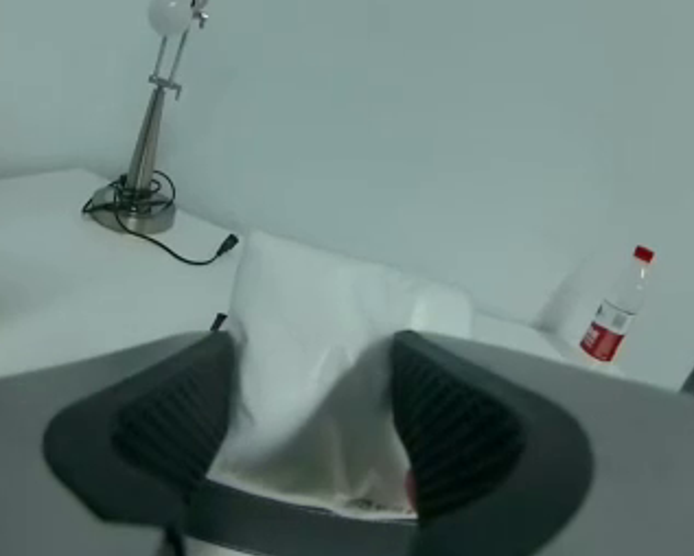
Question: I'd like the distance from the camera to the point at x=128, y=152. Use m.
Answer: 0.613 metres

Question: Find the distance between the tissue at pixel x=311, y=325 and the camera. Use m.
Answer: 0.124 metres

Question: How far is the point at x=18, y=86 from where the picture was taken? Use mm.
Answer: 354 millimetres

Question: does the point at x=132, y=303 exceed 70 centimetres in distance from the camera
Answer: Nope

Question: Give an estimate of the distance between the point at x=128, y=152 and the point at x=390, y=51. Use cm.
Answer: 61.2 centimetres

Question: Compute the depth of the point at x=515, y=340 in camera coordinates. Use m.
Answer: 0.584 metres

